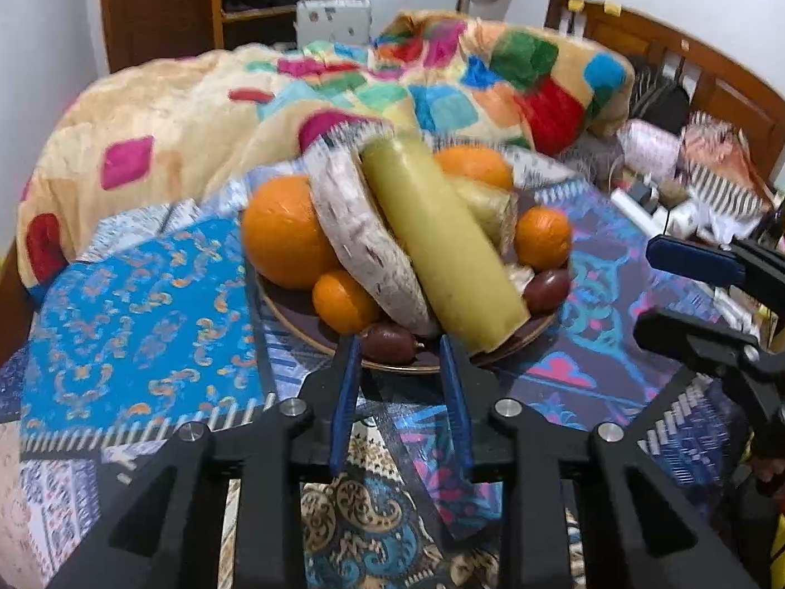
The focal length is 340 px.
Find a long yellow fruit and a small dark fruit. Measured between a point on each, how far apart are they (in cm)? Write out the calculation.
Long yellow fruit: at (471, 292), depth ≈ 13.1 cm
Small dark fruit: at (545, 292), depth ≈ 15.9 cm
Difference in the image plane ≈ 4.4 cm
Depth difference = 15.9 - 13.1 = 2.8 cm
Distance = sqrt(difference in the image plane^2 + depth difference^2) = sqrt(4.4^2 + 2.8^2) = 5.2 cm
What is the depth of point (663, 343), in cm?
9.3
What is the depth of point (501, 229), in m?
0.163
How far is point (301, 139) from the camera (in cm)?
38.7
